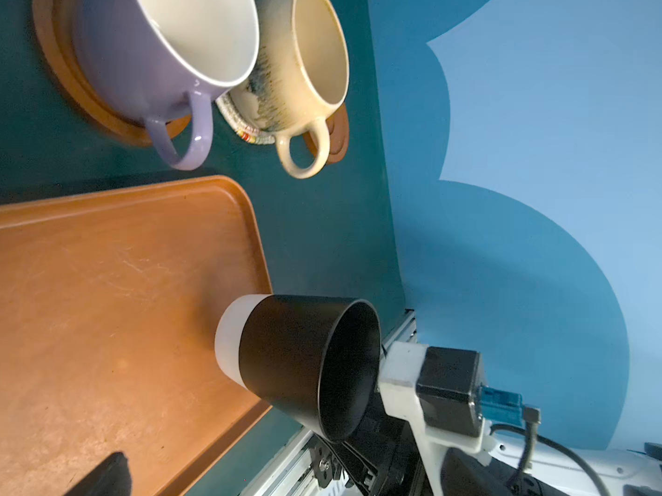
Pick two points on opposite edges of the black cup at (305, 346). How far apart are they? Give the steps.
Real size ≈ 8.4 cm
Opposite edges: (269, 403), (337, 297)
Size in pixels = √((337 - 269)² + (403 - 297)²) = 126 px
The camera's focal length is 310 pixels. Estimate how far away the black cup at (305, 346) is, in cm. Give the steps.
Distance = focal length × real size / size in pixels = 310 × 8.4 / 126 = 20.7 cm
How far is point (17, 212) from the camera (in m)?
0.175
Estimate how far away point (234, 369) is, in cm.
24.0
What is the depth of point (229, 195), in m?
0.292
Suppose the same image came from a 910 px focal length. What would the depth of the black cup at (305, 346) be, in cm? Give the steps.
Distance = focal length × real size / size in pixels = 910 × 8.4 / 126 = 60.7 cm
